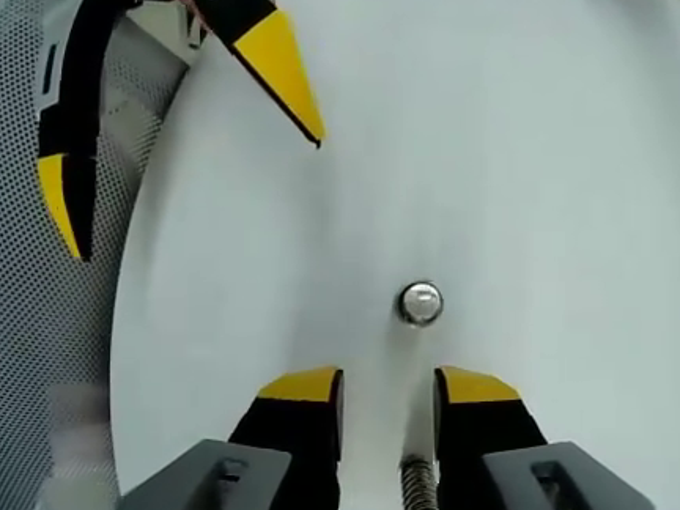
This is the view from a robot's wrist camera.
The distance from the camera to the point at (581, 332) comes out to 0.141 m.
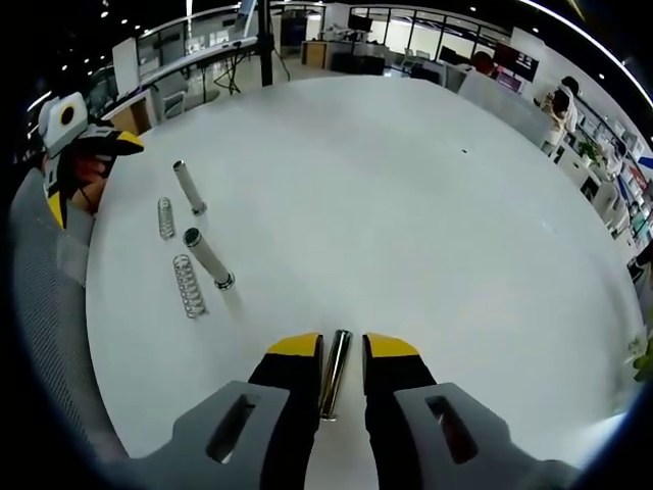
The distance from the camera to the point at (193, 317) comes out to 0.128 m.
